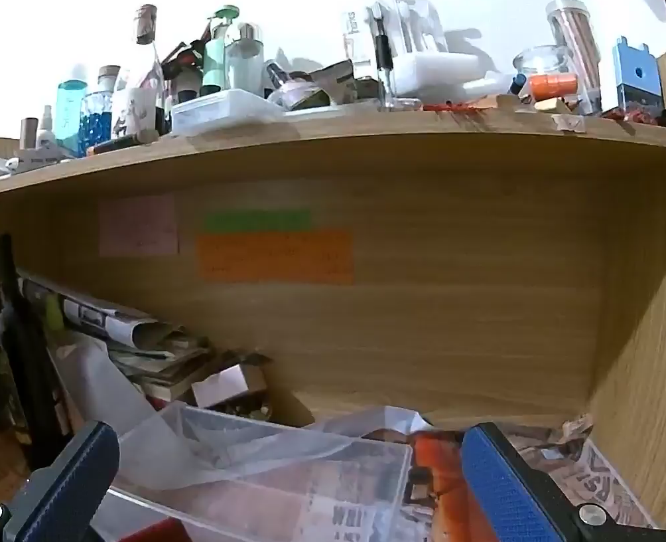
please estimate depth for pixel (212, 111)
~25.4 cm.
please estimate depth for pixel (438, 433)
~48.0 cm.
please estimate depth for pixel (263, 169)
~40.1 cm.
